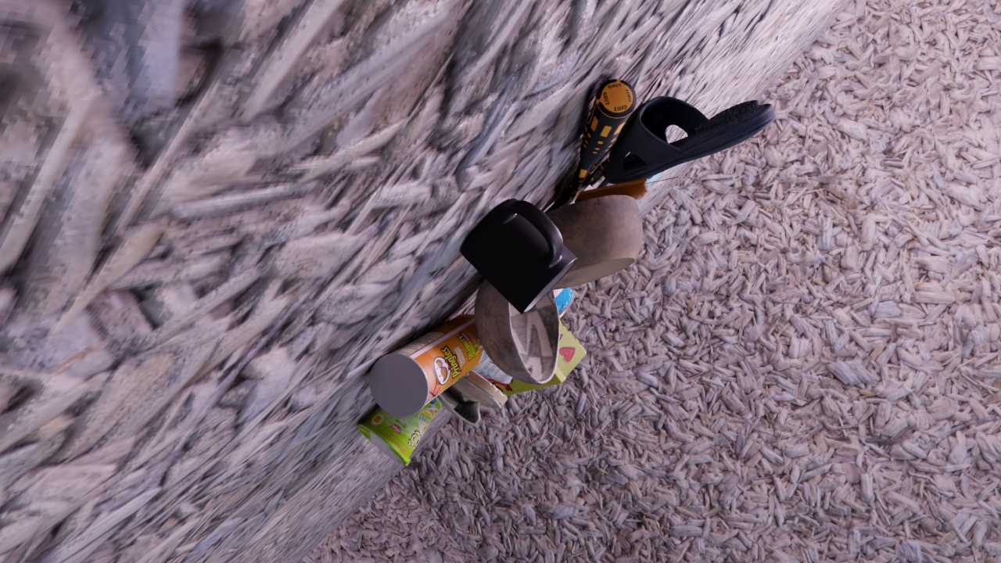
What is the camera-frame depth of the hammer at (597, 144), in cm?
76.9
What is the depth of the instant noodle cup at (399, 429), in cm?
112.4
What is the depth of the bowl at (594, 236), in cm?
88.0
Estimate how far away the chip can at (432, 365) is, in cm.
91.2
